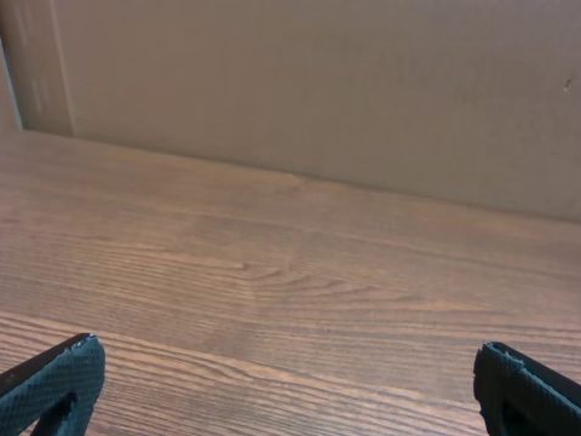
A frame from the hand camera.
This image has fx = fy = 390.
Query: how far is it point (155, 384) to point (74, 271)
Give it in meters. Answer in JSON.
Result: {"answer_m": 0.156}
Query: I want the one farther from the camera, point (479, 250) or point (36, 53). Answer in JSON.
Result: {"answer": "point (36, 53)"}
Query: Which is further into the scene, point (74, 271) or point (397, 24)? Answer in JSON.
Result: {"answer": "point (397, 24)"}
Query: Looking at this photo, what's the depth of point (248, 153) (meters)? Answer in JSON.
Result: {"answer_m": 0.629}
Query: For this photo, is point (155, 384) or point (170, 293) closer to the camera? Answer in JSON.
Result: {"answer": "point (155, 384)"}
